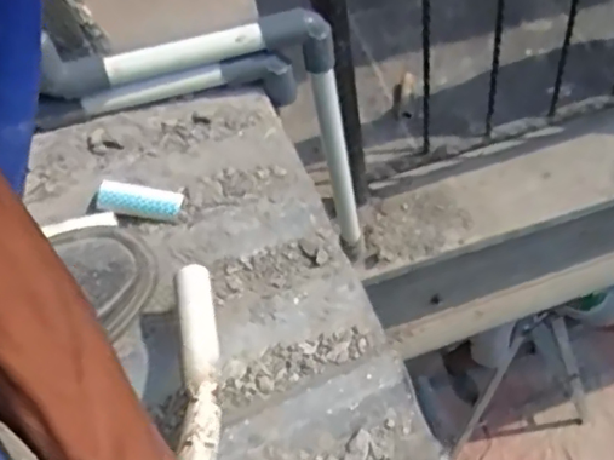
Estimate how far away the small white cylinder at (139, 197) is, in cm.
58.6
